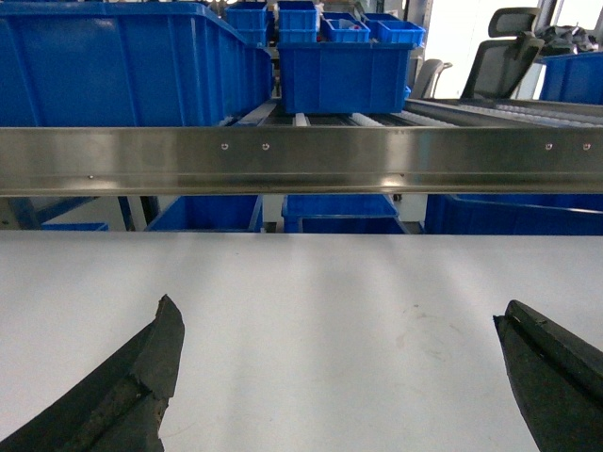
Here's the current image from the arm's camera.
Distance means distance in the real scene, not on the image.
The spot at pixel [82, 114] and the spot at pixel [252, 149] sit about 23.9cm from each other.
The spot at pixel [398, 225] sits deeper in the scene than the spot at pixel [83, 388], by 114.1cm.
The spot at pixel [252, 149] is at a depth of 53.2cm.
Measured from the camera, the spot at pixel [157, 19] is 47.5cm away.
The depth of the spot at pixel [36, 34] is 48.1cm.
The picture puts the spot at pixel [82, 114] at a depth of 52.7cm.
Relative to the camera, the spot at pixel [89, 91] sits at a depth of 51.3cm.
The vector from the spot at pixel [36, 34] to the spot at pixel [398, 225] has a length of 99.3cm.
